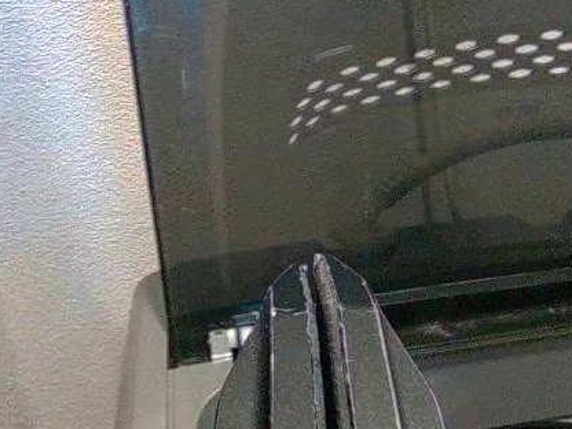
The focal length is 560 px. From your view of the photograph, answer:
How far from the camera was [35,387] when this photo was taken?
53.7 centimetres

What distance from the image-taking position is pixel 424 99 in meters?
0.335

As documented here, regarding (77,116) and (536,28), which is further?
(77,116)

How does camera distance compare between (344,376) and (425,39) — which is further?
(425,39)

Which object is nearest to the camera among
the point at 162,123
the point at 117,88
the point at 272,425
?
the point at 272,425

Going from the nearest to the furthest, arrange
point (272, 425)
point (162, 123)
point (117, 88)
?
point (272, 425) < point (162, 123) < point (117, 88)

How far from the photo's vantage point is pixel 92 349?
21.52 inches

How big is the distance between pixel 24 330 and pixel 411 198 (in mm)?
384

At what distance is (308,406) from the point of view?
75 mm

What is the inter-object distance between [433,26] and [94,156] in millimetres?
301

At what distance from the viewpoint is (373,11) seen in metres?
0.309

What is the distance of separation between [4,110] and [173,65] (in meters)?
0.230

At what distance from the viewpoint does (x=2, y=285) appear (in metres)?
0.494

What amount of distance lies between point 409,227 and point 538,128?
0.099 metres

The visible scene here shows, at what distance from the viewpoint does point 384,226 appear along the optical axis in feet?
1.182

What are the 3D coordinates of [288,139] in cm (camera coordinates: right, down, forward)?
(0.1, -4.3, 32.3)

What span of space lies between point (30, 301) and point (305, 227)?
310 mm

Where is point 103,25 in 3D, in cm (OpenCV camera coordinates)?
(-14.8, -15.4, 44.3)

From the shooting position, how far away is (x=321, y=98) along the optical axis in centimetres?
32.0

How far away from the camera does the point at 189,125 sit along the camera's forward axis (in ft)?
1.005

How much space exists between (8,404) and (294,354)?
498 millimetres

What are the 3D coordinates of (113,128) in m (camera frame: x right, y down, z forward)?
(-0.149, -0.074, 0.474)

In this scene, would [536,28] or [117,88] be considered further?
[117,88]
